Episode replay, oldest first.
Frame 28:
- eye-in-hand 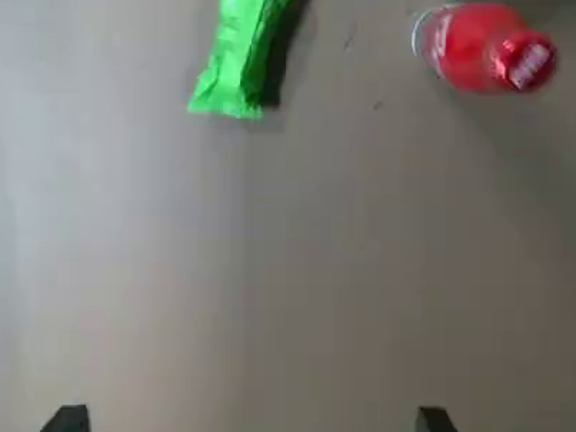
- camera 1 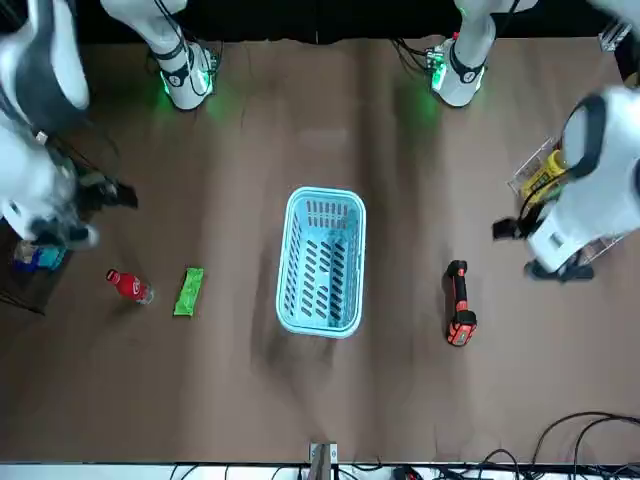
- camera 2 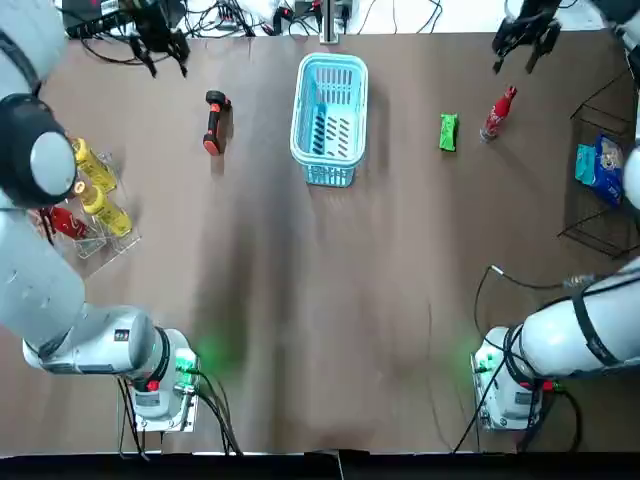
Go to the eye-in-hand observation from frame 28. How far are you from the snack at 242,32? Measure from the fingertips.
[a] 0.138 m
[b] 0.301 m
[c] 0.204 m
b

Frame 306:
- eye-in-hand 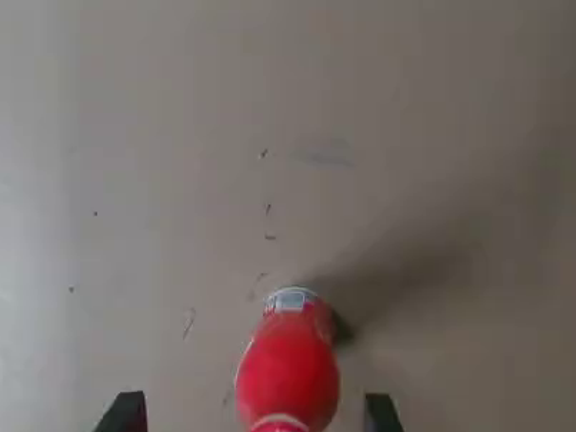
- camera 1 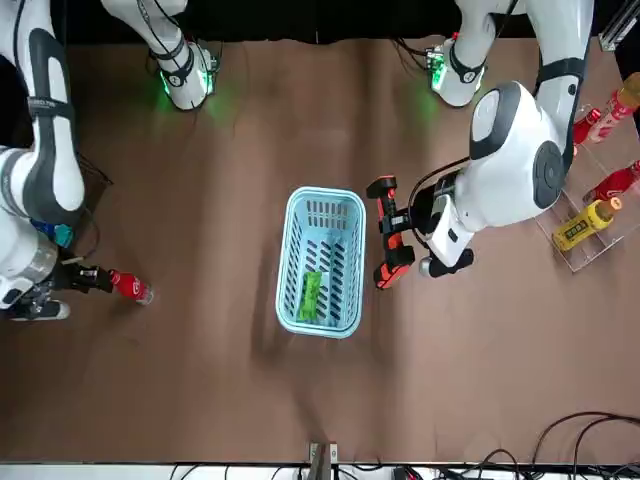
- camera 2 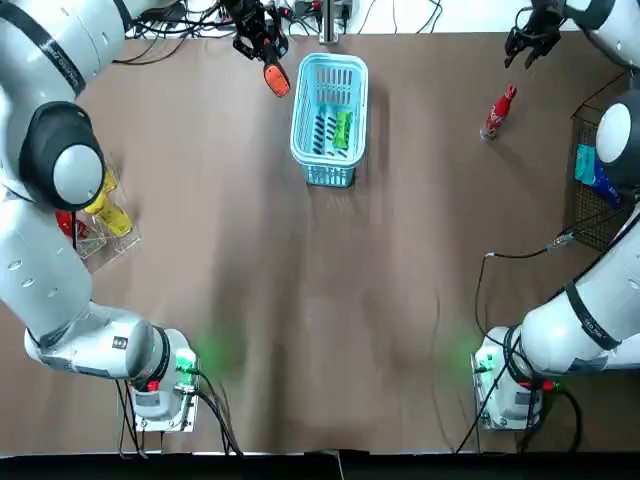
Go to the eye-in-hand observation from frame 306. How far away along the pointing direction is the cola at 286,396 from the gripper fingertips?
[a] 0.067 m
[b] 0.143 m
a

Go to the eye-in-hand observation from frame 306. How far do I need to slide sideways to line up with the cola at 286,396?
0.008 m right

